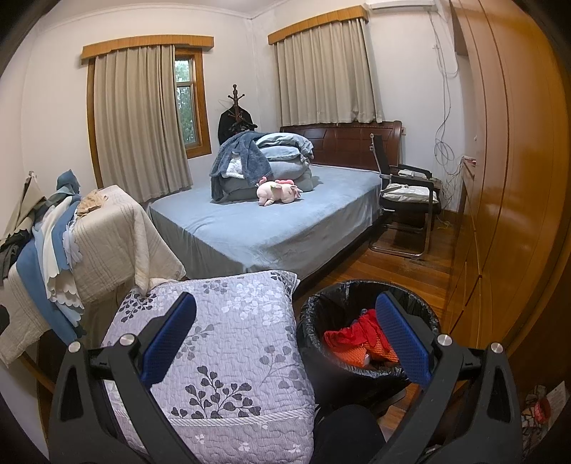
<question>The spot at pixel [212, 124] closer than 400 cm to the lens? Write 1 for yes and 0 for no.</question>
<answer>1</answer>
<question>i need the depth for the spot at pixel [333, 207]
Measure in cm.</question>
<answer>140.4 cm</answer>
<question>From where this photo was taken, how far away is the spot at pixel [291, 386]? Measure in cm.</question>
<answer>36.0 cm</answer>
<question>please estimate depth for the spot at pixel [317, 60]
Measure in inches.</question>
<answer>84.8 in</answer>
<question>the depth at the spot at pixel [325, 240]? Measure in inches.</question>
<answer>52.3 in</answer>
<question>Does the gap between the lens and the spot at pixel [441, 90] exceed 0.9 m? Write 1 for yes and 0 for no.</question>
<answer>1</answer>
